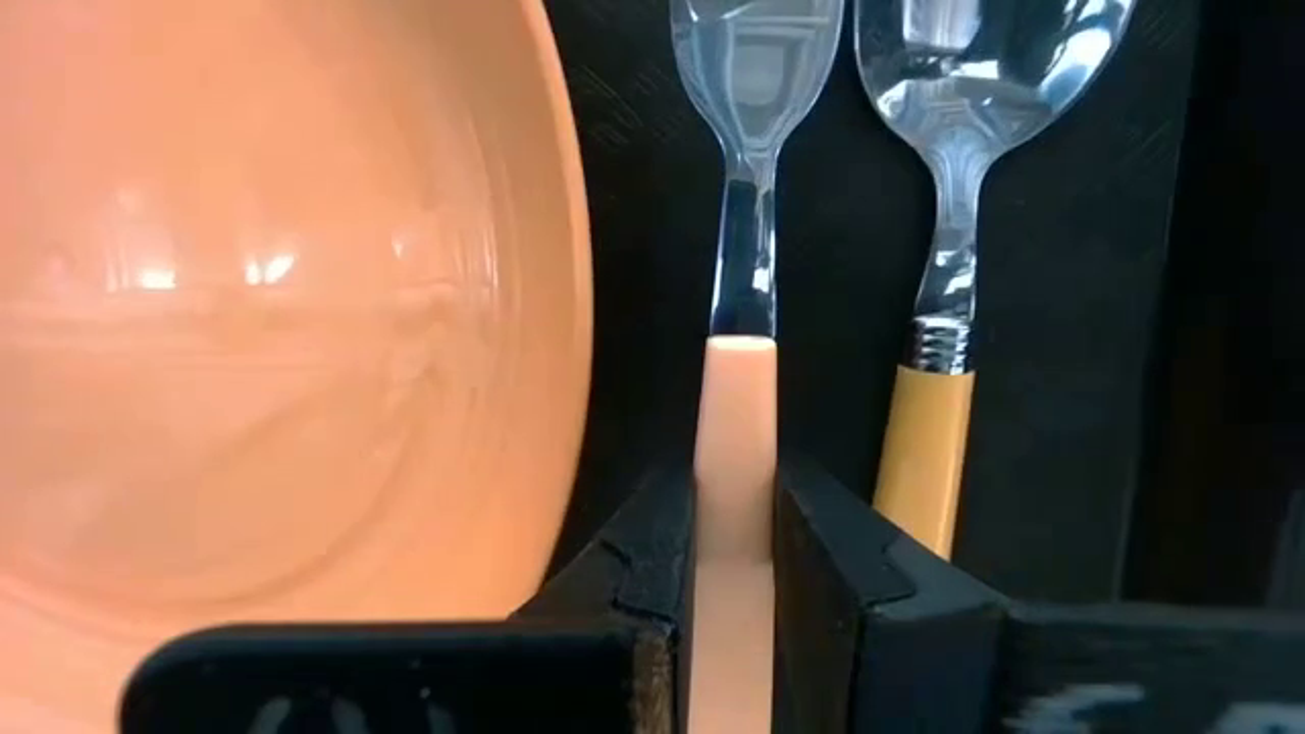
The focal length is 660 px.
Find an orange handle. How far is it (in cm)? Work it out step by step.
Pixel: (918, 492)
Edge pixels: (884, 455), (961, 466)
Size in pixels = √((961 - 884)² + (466 - 455)²) = 78 px
Actual size ≈ 1.4 cm
Distance from the camera = focal length · actual size / size in pixels = 660 · 1.4 / 78 = 11.8 cm
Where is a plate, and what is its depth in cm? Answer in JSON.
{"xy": [178, 133], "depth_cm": 13.7}
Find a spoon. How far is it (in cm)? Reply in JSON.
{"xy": [981, 68], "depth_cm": 10.9}
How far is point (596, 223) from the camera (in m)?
0.130
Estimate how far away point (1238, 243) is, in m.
0.111
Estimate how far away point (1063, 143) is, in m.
0.115
